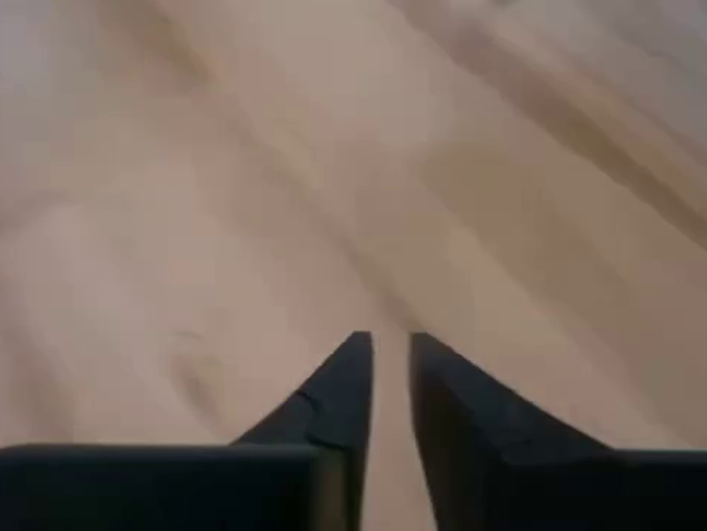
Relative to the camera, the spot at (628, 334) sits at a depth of 20 cm.
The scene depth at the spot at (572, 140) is 24 cm.
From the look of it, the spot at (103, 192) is 23 cm from the camera.
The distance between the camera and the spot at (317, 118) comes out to 24 cm.
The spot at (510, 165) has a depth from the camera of 23 cm.
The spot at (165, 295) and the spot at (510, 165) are 17 cm apart.
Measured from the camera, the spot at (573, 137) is 24 cm away.
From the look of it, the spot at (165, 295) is 21 cm from the camera.
